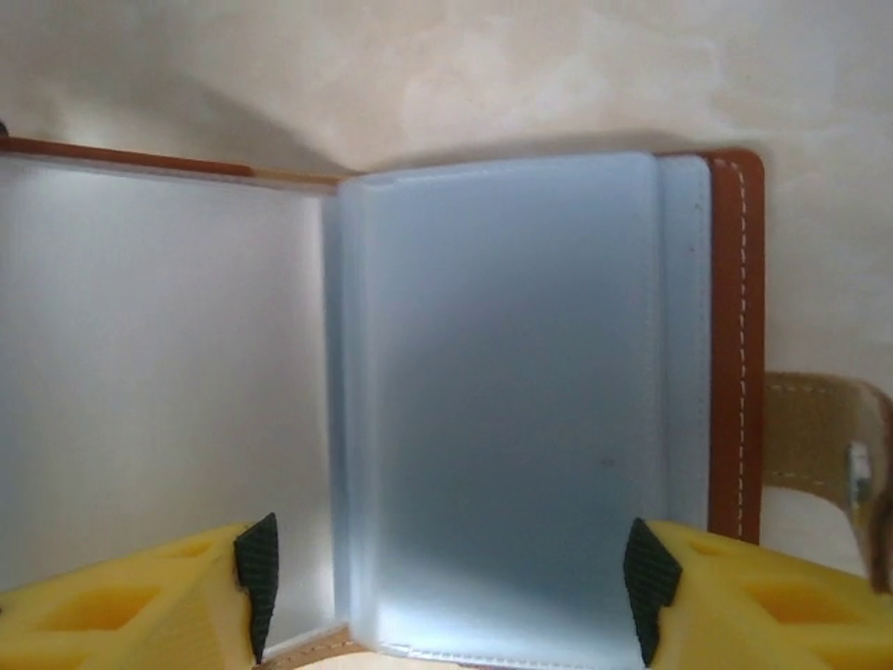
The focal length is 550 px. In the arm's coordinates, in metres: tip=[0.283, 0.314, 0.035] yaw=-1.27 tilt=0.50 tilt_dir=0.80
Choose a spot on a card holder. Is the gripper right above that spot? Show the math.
Card holder: at (516, 392)
Going straight down, the gripper lands at: (466, 524)
Error right in the picture ≈ 0.009 m
Error up in the picture ≈ 0.026 m
Picture right, in the arm's axes = (cos(yaw), sin(yaw)) = (cos(-1.27), sin(-1.27)) = (0.296, -0.955)
Picture up, in the arm's axes = (-sin(yaw), cos(yaw)) = (0.955, 0.296)
Move = error right × picture right + error up × picture up = 0.009 × (0.296, -0.955) + 0.026 × (0.955, 0.296) = (0.027, -0.001) m
Target = tip + move = (0.283, 0.314) + (0.027, -0.001) = (0.310, 0.313) m
Length of the move = √(0.027² + (-0.001)²) = 0.027 m
Lined up (within 0.02 m)? 0.027 ≥ 0.02, so no
